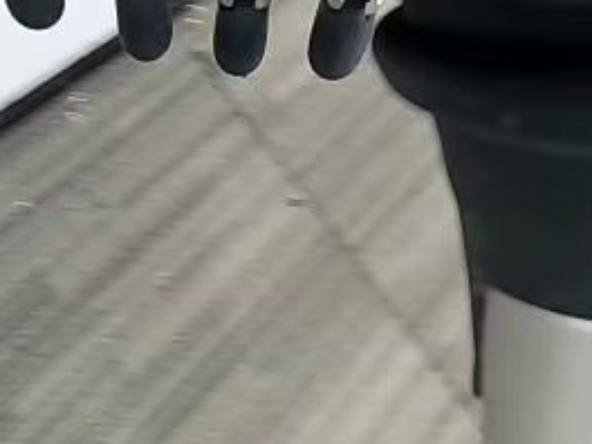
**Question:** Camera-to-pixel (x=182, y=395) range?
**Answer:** 64.4 centimeters

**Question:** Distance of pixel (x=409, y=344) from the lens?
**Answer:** 80.8 centimeters

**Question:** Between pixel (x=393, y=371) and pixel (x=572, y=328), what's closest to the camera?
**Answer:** Pixel (x=572, y=328)

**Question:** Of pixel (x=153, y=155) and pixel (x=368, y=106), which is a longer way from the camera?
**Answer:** Pixel (x=368, y=106)

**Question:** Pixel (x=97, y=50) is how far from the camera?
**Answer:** 68.0 centimeters

